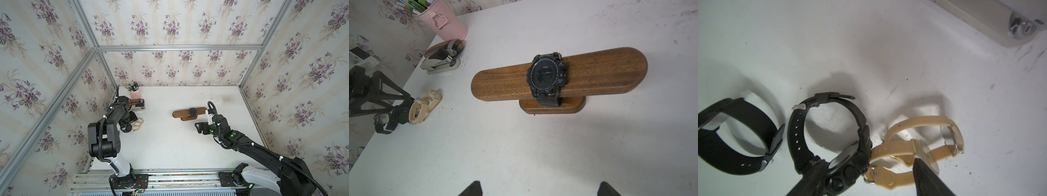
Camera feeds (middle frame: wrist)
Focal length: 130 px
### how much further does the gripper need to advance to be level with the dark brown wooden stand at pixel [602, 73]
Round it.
The dark brown wooden stand at pixel [602, 73] is 10cm ahead.

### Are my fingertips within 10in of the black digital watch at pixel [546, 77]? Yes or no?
Yes

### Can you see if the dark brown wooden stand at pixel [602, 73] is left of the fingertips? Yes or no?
No

